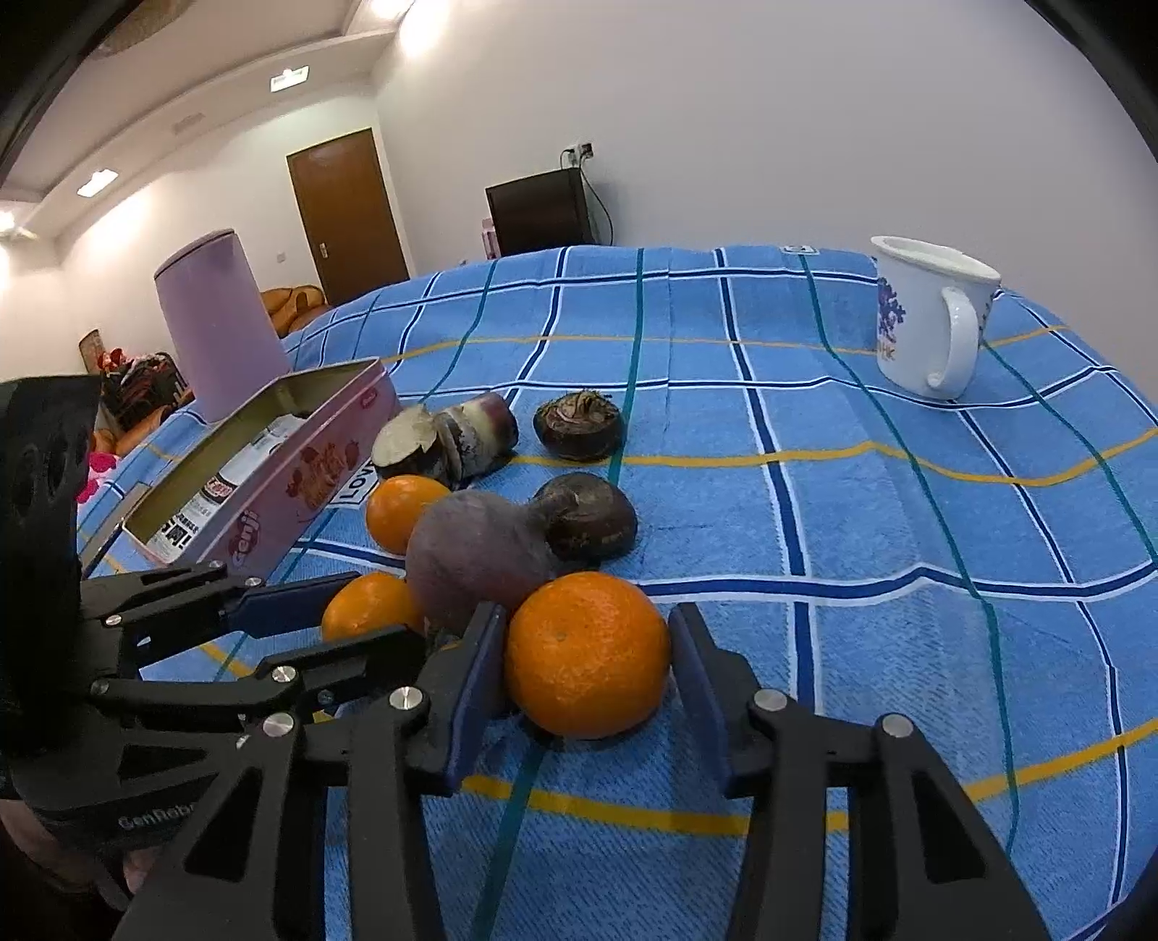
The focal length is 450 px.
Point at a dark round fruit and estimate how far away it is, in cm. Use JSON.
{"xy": [601, 527], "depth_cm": 16.1}
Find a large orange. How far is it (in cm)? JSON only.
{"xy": [588, 648], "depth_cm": 10.4}
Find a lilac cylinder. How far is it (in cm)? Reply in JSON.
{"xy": [226, 344], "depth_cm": 36.2}
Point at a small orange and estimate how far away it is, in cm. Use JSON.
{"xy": [396, 504], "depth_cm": 17.6}
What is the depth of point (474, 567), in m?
0.12
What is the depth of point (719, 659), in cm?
9.1
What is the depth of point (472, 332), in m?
0.38
